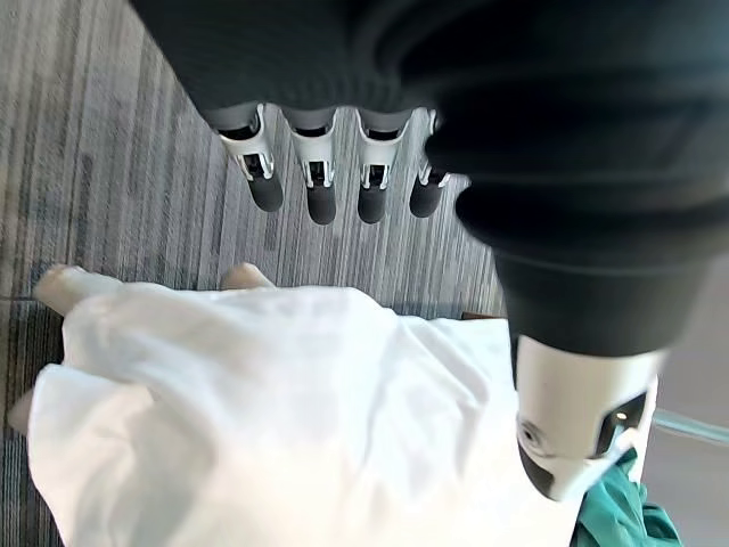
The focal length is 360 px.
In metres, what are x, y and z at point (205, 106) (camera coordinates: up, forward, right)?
(0.043, 0.082, -0.038)

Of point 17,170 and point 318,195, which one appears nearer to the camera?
point 318,195

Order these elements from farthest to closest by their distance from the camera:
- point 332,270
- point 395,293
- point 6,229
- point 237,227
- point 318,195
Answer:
1. point 395,293
2. point 332,270
3. point 237,227
4. point 6,229
5. point 318,195

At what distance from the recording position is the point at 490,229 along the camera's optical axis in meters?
0.061

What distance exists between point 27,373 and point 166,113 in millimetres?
454

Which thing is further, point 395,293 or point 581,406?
point 395,293

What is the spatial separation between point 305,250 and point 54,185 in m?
0.418

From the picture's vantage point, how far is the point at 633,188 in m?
0.047

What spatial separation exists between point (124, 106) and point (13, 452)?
1.777 feet

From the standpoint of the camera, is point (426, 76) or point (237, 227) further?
point (237, 227)

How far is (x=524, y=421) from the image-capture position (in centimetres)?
8.2

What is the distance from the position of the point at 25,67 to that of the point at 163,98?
0.575 feet

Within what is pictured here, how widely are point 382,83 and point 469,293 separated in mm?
1107

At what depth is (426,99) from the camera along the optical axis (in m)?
0.061

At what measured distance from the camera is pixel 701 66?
0.040 meters

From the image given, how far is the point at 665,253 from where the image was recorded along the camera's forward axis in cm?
4.9

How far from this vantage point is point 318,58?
0.060 metres

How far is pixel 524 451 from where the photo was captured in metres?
0.087

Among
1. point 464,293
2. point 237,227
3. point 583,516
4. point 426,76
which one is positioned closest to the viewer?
point 426,76

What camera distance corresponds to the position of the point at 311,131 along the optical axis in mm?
135

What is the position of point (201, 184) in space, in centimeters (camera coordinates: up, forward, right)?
(19.9, 64.4, -31.0)

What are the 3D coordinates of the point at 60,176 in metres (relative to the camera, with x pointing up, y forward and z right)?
(0.174, 0.525, -0.460)
